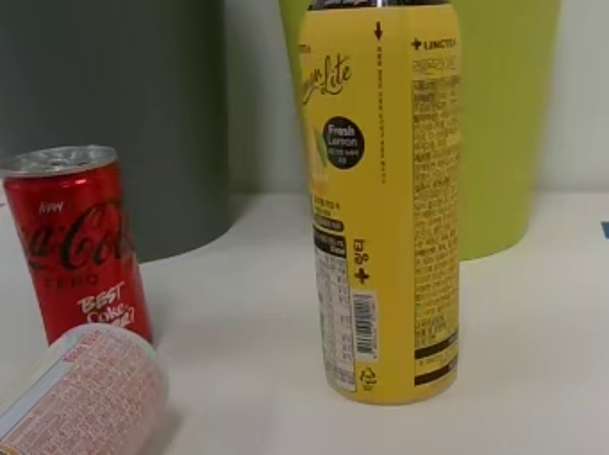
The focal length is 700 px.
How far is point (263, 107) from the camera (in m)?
0.604
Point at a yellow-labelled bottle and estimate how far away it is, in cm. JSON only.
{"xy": [379, 63], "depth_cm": 24.6}
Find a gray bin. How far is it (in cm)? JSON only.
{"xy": [122, 18], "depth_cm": 42.1}
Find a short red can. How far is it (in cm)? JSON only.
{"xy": [72, 220], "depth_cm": 31.5}
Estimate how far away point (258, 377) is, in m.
0.348
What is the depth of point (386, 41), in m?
0.243
